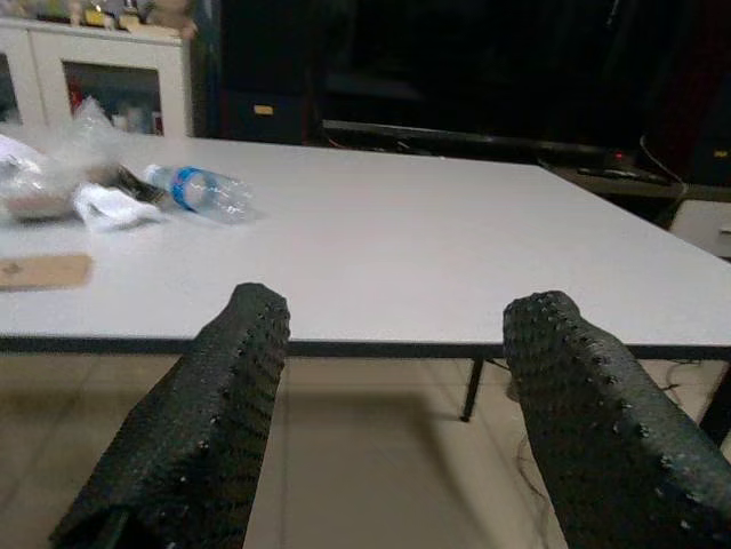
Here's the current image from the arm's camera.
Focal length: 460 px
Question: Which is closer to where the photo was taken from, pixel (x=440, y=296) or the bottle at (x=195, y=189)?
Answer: Closer: pixel (x=440, y=296)

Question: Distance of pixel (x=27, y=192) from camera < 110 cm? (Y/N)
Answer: Y

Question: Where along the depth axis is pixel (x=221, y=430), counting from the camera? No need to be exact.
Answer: It's 6 cm away.

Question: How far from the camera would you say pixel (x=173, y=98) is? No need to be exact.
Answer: Looks like 128 cm.

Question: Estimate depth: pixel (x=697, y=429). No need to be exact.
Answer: I'd estimate 6 cm.

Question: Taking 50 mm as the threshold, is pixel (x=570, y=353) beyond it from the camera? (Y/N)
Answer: Y

